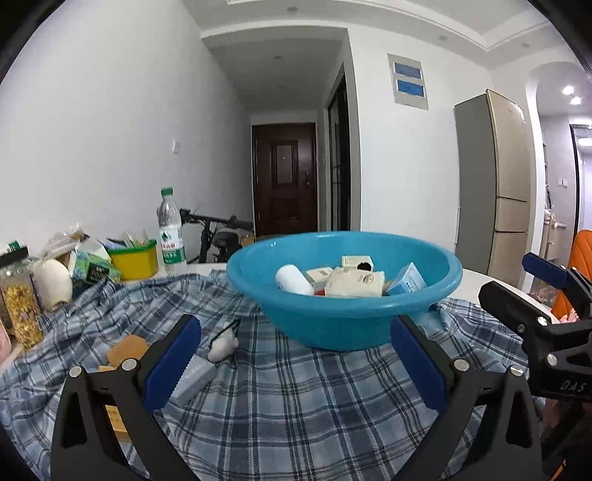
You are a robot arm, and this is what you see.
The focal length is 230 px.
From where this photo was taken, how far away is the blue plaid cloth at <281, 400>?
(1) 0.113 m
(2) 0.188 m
2
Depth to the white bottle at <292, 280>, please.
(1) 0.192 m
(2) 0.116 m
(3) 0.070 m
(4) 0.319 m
4
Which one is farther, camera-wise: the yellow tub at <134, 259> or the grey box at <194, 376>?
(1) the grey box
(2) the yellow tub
2
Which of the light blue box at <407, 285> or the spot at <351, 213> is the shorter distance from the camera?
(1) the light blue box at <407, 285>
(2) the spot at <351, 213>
1
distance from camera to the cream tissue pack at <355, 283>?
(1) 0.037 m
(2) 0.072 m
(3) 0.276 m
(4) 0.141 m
3
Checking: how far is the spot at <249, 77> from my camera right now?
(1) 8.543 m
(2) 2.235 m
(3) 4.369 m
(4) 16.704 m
2
